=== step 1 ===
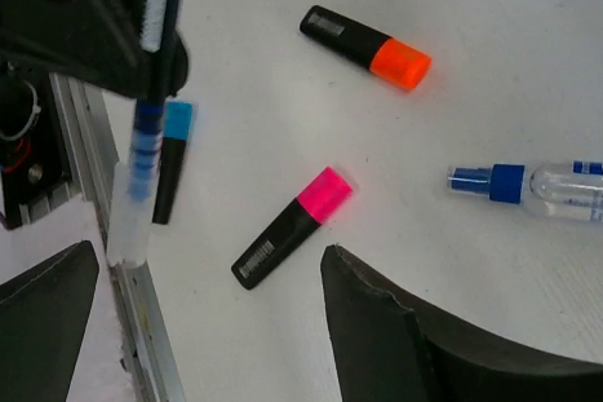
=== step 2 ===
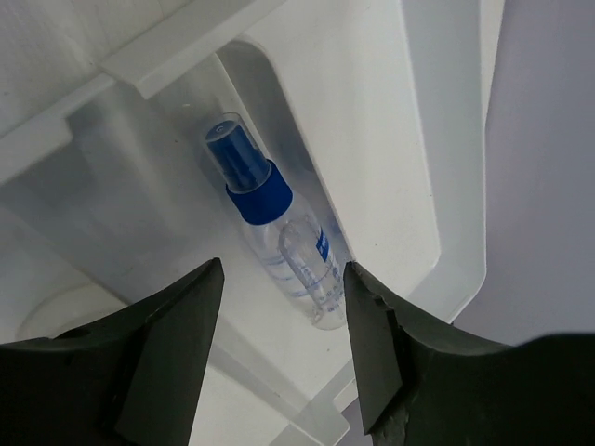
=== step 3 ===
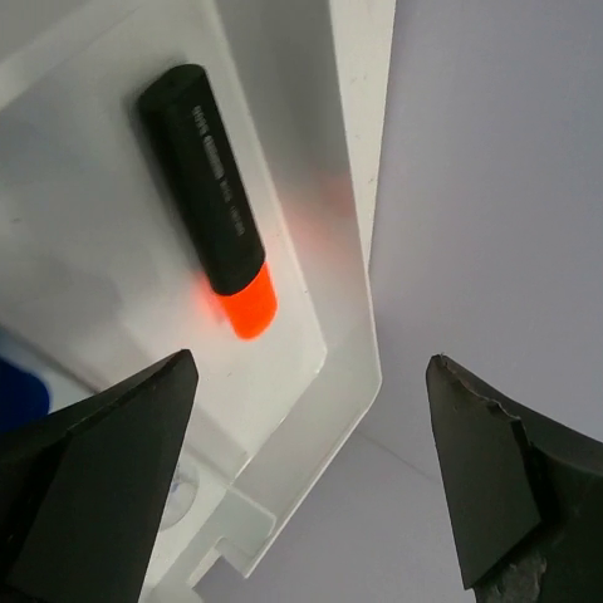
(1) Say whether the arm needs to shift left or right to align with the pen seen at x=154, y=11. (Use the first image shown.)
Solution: Left
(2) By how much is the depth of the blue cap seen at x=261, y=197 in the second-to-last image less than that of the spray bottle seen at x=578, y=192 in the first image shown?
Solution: 12.3 centimetres
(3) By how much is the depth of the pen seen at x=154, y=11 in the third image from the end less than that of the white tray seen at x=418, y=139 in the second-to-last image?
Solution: 8.8 centimetres
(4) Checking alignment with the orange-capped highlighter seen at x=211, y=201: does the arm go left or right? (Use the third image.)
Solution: Left
